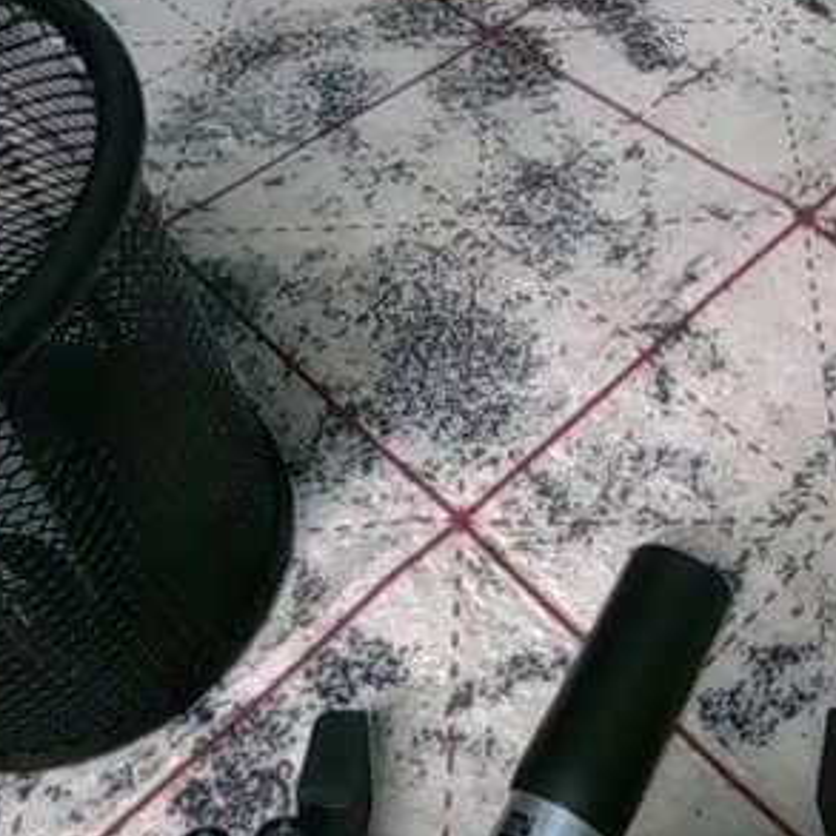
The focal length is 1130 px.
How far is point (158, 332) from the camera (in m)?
0.148
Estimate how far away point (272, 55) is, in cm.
28.1
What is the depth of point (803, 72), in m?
0.270
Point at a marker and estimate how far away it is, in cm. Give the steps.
Pixel: (597, 746)
Edge pixels: (524, 762), (631, 815)
Apparent size = sqrt((631 - 524)**2 + (815 - 762)**2) = 119 px
Actual size ~ 1.8 cm
Depth = focal length * actual size / apparent size = 1130 * 1.8 / 119 = 17.1 cm
